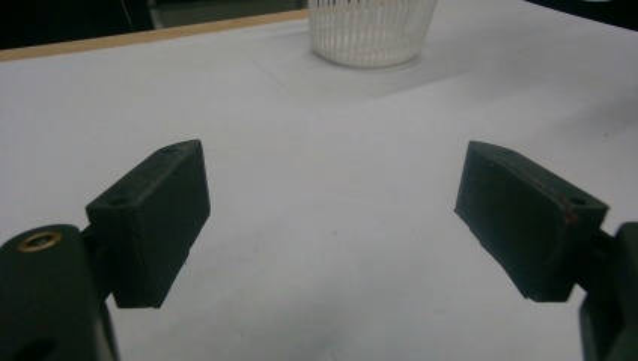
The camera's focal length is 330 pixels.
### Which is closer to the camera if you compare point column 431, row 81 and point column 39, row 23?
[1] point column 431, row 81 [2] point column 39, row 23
1

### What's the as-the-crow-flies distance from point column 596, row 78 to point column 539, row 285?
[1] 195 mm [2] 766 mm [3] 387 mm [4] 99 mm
3

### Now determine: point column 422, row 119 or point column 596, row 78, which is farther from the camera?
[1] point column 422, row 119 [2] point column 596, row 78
2

